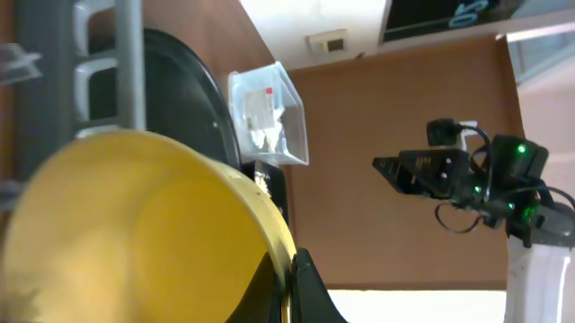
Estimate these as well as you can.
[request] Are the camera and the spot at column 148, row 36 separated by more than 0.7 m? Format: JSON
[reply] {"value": false}
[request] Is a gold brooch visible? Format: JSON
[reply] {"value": false}
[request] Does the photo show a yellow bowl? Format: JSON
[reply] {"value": true}
